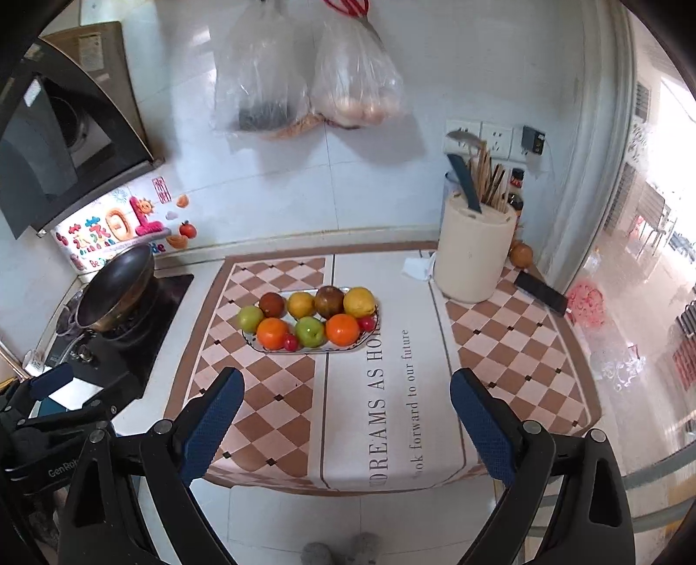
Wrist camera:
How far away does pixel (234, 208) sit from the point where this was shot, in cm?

64.3 cm

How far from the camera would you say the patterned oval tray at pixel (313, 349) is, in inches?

19.8 in

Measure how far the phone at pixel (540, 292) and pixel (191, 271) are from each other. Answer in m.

0.979 m

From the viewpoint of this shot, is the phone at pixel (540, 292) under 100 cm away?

yes

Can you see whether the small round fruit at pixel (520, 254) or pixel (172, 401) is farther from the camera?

the small round fruit at pixel (520, 254)

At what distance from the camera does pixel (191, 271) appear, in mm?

730 mm

